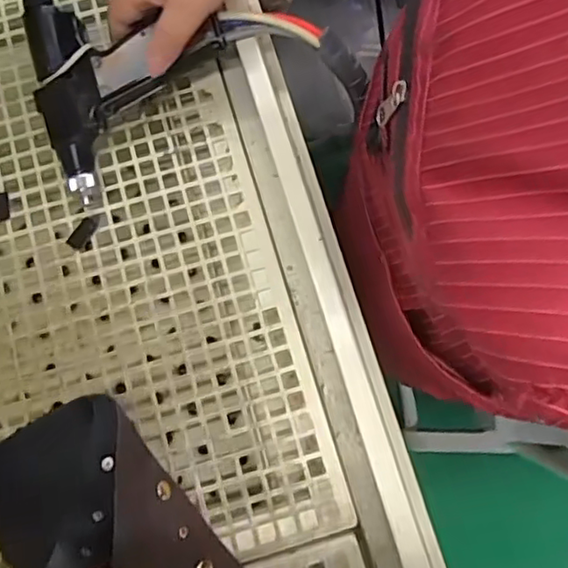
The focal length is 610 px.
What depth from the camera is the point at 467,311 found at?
0.757ft

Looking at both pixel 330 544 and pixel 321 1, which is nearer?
pixel 330 544

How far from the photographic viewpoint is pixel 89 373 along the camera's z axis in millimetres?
402

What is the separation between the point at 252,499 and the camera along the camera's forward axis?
16.14 inches

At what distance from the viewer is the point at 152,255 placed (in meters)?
0.41

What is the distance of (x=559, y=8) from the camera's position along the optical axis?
19.9 cm

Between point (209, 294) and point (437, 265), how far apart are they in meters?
0.20

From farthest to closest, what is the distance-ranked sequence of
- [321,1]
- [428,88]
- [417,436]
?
[417,436], [321,1], [428,88]

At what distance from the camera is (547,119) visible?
0.20 m

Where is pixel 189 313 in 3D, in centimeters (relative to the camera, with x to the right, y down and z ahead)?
(-6.4, 1.7, 41.0)

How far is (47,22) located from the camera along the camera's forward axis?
14.62 inches

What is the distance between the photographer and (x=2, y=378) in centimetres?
39.8

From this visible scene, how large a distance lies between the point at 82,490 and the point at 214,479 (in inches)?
3.16

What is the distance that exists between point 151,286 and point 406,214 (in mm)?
200

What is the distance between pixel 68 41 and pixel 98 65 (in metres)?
0.03

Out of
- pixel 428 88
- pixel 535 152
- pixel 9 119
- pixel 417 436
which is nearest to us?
pixel 535 152

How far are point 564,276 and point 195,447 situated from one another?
0.27 metres

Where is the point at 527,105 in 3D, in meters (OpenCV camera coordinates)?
(0.084, -0.063, 0.210)

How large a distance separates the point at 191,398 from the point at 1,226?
17.3 centimetres

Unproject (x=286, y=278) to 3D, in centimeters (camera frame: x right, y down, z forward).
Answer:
(0.0, -0.6, 41.7)

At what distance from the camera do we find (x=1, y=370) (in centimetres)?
39.9

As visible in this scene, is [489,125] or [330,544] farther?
[330,544]

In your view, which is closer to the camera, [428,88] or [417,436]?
[428,88]
